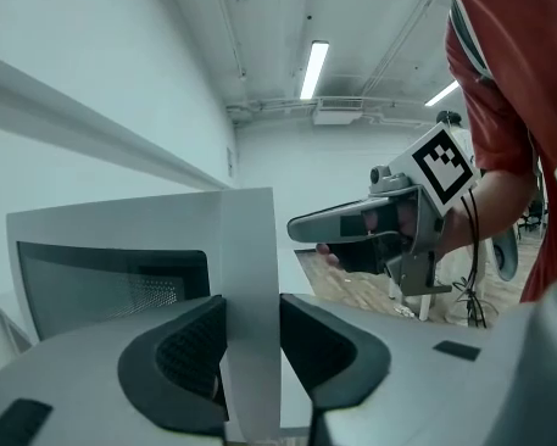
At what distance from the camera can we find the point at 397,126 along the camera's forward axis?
392.4 cm

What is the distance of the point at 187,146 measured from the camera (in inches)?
56.74

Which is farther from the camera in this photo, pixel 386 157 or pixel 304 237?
pixel 386 157

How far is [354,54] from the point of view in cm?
220.0

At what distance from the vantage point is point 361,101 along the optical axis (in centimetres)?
315.7

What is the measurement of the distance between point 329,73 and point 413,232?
3.77m

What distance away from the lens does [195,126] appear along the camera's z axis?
1.63 meters

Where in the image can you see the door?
[248, 261]

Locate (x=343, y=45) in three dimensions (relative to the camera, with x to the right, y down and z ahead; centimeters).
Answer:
(107.8, -261.8, 201.8)

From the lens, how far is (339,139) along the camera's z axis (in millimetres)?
3946

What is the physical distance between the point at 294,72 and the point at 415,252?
3.36 m

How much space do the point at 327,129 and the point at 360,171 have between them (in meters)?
1.22

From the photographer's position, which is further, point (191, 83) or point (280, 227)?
point (280, 227)

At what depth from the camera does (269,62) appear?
2.24 m

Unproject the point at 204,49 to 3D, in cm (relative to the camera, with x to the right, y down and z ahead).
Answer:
(-86.6, -216.6, 159.0)

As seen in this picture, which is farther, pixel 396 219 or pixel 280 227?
pixel 280 227

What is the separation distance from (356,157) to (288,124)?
174.6cm

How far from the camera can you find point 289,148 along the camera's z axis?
3.95 meters
